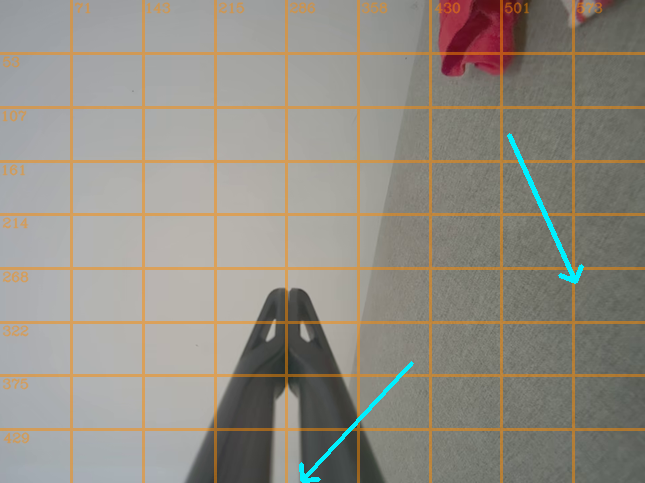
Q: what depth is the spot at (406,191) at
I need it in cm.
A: 33.3 centimetres or so.
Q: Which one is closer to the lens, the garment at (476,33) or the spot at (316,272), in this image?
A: The garment at (476,33), it seems.
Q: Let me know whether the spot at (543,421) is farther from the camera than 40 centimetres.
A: no
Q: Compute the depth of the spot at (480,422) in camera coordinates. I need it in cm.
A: Around 21.1 centimetres.
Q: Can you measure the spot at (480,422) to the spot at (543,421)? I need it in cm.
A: 5.3 centimetres or so.
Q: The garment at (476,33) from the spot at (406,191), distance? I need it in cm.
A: Around 16.4 centimetres, point to point.
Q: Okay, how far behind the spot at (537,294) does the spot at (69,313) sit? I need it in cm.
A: 40.3 centimetres.
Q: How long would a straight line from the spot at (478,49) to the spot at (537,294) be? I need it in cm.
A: Looks like 12.7 centimetres.
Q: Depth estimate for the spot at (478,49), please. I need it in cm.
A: The spot at (478,49) sits about 17.8 centimetres away.
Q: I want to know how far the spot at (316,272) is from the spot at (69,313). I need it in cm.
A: It's about 47.5 centimetres.
